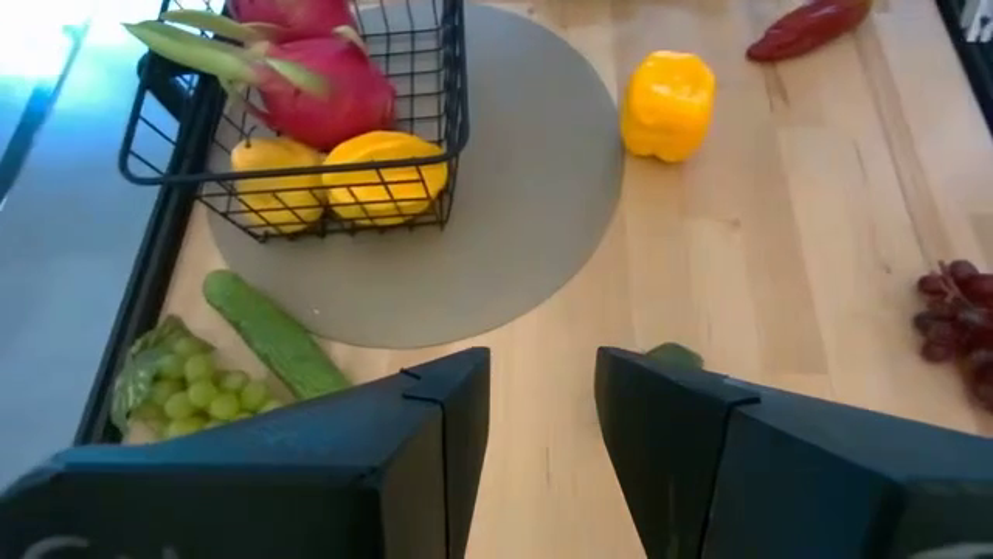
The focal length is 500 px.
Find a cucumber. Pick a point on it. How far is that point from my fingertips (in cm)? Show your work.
Where the fingertips would meet: at (547, 372), depth ≈ 11.0 cm
Cucumber: at (273, 334), depth ≈ 36.7 cm
Ahead = object depth - fingertip depth = 36.7 - 11.0 = 25.7 cm
Right of the fingertips ≈ -17.6 cm
Down from the fingertips ≈ 1.8 cm
Distance = √(ahead² + right² + down²) = √(25.7² + (-17.6)² + 1.8²) = 31.2 cm
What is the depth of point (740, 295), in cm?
40.4
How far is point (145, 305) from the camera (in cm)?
40.2
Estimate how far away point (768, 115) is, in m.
0.478
